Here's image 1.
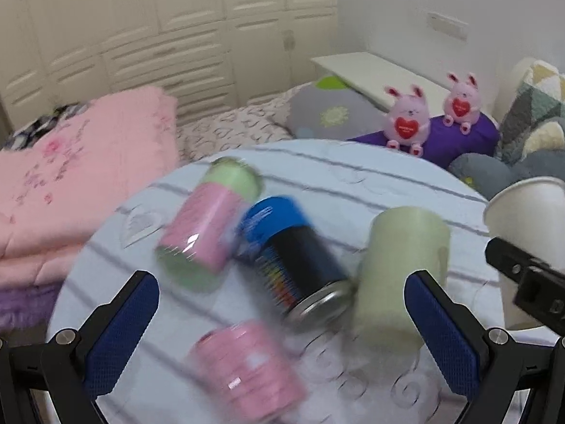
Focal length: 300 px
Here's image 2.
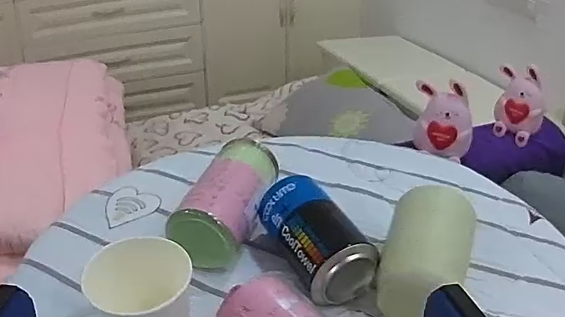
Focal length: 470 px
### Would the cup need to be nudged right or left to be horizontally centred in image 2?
right

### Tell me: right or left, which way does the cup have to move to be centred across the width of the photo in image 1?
left

